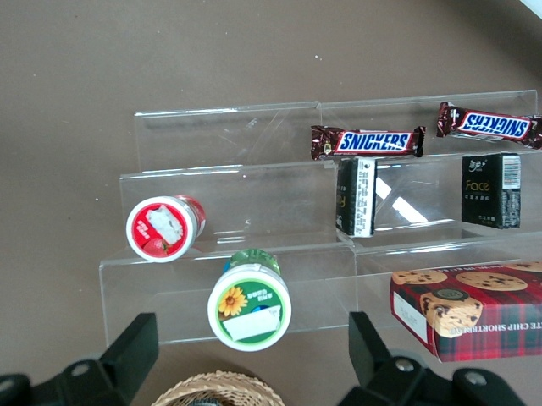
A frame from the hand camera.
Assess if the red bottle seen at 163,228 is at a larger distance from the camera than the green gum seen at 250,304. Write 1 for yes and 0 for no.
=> 1
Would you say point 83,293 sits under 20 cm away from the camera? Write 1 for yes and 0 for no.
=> 0
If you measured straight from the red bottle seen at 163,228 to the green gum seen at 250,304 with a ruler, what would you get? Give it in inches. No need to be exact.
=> 4
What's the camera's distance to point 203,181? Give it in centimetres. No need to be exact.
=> 44
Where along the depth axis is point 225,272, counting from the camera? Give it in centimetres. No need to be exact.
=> 22
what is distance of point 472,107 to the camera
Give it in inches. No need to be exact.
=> 18
